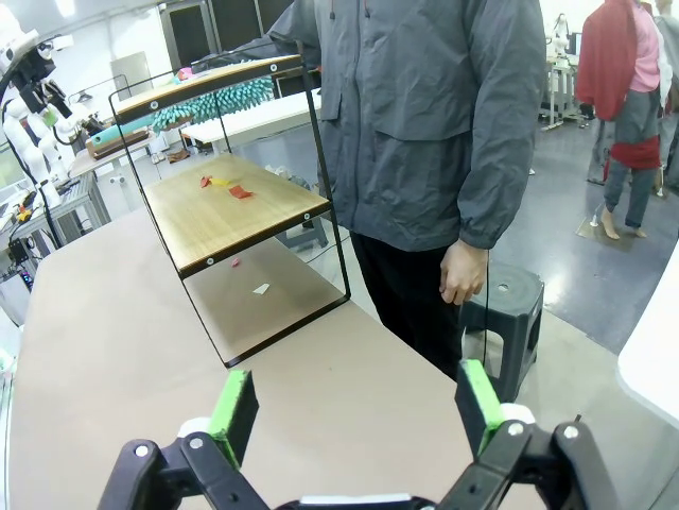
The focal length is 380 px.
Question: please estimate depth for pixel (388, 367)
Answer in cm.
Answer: It's roughly 44.9 cm from the lens.

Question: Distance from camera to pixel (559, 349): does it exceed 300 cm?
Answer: nope

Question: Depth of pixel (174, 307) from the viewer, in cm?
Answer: Around 61.6 cm.

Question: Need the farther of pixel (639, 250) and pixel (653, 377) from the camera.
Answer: I think pixel (639, 250).

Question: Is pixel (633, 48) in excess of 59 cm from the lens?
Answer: yep

